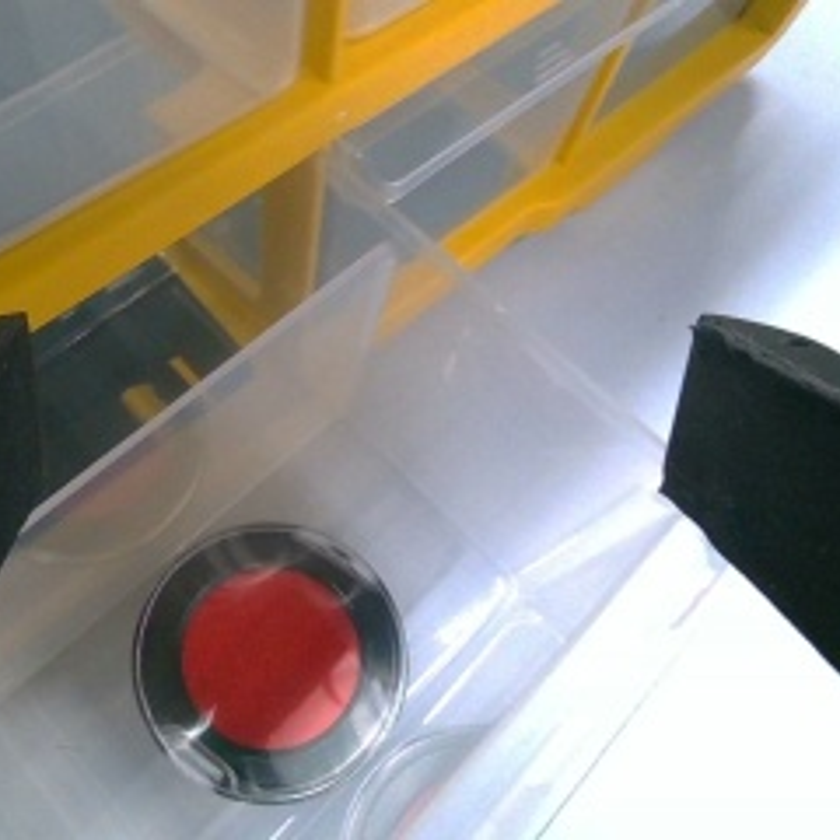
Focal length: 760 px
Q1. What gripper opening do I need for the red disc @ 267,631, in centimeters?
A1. 4.0 cm

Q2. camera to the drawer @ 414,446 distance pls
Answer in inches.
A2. 8.7 in

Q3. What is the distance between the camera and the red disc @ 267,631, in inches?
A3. 6.9 in

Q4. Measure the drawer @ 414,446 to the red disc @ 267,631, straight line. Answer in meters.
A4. 0.074 m

